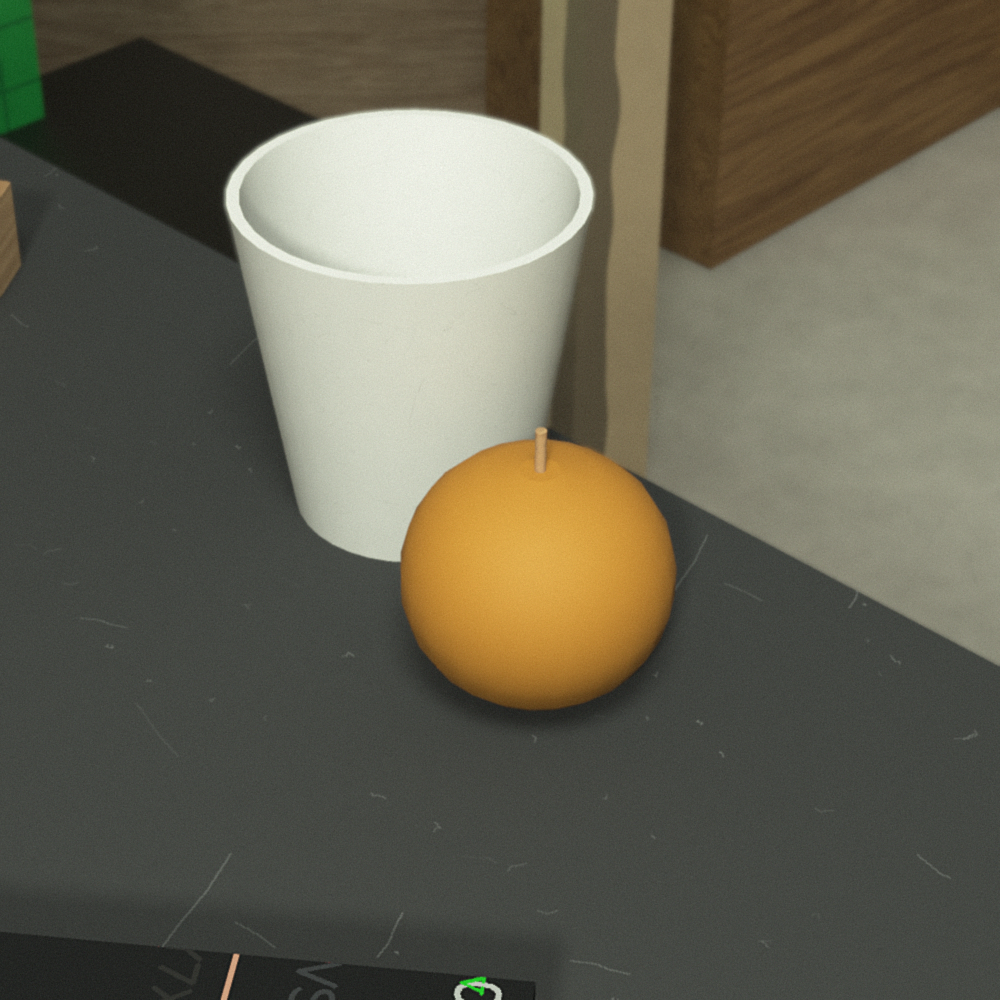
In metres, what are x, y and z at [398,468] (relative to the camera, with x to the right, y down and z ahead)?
(-0.024, -0.007, 0.541)

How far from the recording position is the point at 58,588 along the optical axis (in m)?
0.553

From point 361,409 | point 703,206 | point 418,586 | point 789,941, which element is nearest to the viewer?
point 789,941

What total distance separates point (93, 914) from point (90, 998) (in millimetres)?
58

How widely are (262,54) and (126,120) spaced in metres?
0.614

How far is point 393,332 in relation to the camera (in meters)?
0.512

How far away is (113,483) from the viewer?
0.588 m

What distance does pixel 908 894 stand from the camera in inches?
18.61

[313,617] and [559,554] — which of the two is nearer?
[559,554]

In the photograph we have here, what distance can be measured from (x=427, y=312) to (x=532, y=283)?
25mm

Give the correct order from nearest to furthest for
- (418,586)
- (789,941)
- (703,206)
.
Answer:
1. (789,941)
2. (418,586)
3. (703,206)

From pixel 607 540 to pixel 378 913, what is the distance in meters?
0.091

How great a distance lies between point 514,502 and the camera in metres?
0.489

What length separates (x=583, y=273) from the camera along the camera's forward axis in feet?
6.129

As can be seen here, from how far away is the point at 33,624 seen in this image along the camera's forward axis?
0.541 m

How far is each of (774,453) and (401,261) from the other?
1618 mm

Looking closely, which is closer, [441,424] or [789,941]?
[789,941]

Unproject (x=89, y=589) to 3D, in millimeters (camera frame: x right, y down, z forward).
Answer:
(-98, 21, 552)

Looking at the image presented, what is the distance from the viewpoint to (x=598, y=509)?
1.608ft

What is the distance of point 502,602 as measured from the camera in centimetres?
48.4

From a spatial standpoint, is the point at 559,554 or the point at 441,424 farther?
the point at 441,424

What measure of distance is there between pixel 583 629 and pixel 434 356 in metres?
0.074

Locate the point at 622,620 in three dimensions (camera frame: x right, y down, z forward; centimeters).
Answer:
(2.6, 2.6, 48.9)
